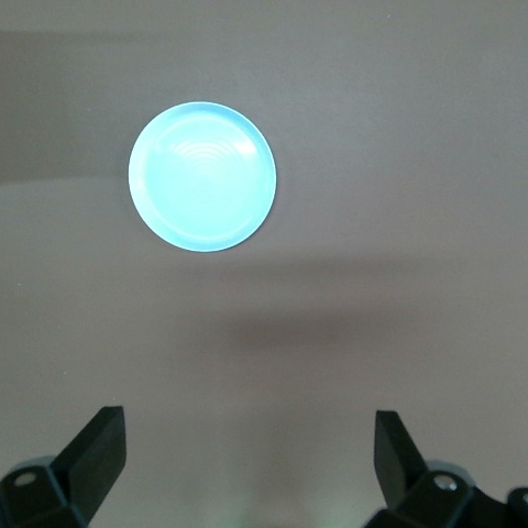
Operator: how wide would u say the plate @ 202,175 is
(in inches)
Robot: 7.4 inches
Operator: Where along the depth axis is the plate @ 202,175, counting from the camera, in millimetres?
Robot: 547 millimetres
